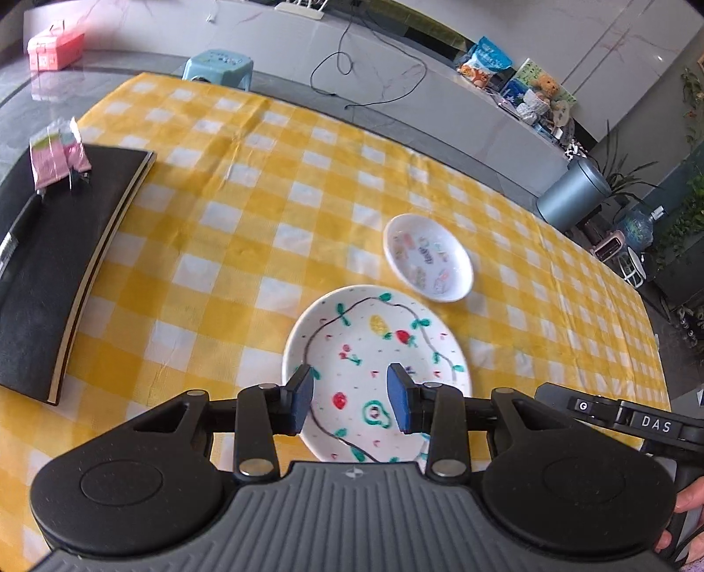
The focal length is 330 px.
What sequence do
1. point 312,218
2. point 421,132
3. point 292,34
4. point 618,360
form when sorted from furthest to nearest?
point 421,132 > point 292,34 > point 618,360 > point 312,218

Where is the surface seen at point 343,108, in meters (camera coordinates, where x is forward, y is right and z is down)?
(1.190, -0.038, -0.760)

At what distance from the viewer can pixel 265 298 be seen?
223 mm

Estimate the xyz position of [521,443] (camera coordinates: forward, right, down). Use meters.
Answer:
(0.063, 0.039, 0.034)

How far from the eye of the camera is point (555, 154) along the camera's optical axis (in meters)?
1.33

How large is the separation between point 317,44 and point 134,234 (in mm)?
1246

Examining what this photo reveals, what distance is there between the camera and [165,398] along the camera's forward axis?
0.16m

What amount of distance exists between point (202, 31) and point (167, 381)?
1446 mm

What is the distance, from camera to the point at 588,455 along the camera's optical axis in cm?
5.3

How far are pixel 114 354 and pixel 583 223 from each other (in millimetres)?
2208

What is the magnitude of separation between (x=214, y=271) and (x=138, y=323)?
0.07 metres

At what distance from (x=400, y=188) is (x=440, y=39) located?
139.8 centimetres

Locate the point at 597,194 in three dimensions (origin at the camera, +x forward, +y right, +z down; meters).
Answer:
(1.218, 1.188, -0.488)

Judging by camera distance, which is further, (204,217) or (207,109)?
(207,109)

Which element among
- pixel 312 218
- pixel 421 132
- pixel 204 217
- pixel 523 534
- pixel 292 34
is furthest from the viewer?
pixel 421 132

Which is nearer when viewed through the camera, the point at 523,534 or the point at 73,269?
the point at 523,534

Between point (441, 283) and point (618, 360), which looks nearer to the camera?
point (441, 283)

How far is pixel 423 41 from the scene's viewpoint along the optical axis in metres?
1.18

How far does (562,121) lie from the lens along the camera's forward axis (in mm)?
1298

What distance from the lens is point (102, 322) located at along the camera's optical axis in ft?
0.54

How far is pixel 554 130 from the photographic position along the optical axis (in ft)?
4.35

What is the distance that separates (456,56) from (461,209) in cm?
140.3

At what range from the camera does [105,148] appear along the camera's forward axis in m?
0.20
